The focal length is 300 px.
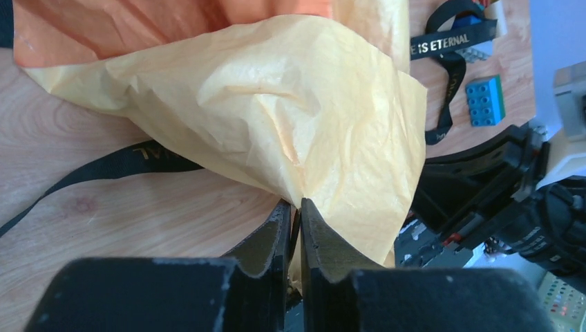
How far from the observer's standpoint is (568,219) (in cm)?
21.3

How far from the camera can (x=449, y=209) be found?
10.20 inches

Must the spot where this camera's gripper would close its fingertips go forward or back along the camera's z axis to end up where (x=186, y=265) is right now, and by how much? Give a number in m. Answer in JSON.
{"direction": "back", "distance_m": 0.116}

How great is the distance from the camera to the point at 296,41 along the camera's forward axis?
149 millimetres

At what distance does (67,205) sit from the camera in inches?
6.46

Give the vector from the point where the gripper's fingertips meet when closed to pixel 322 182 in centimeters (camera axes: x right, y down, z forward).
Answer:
(1.4, -1.1, 0.3)

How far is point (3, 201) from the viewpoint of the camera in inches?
5.88

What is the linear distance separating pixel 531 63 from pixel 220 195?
0.67 m

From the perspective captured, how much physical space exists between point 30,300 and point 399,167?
0.713ft

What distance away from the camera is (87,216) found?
0.17m

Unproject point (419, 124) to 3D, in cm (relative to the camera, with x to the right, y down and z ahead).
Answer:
(8.6, -3.2, 21.1)

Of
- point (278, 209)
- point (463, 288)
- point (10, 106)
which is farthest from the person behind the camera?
point (10, 106)

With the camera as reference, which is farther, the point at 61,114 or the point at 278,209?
the point at 61,114

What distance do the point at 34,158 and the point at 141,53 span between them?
7.9 centimetres

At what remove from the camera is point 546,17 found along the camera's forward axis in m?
0.58

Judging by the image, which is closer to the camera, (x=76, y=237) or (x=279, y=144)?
(x=279, y=144)

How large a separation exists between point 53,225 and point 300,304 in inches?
7.63

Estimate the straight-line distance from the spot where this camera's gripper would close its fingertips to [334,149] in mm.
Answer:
35

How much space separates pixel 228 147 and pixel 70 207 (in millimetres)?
106

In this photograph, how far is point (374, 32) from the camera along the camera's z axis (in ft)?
0.65

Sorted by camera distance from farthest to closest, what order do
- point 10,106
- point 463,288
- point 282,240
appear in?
point 10,106 → point 282,240 → point 463,288

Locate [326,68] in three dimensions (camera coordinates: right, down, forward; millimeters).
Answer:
(15, -52, 155)

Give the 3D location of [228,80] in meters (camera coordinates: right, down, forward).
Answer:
(-0.032, -0.040, 0.135)

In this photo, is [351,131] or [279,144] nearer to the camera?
[279,144]

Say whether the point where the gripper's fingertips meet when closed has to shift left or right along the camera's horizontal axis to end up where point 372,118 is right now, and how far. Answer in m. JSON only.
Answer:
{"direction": "right", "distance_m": 0.044}

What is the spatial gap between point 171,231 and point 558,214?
0.887 feet

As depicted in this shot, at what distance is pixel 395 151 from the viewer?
180 mm
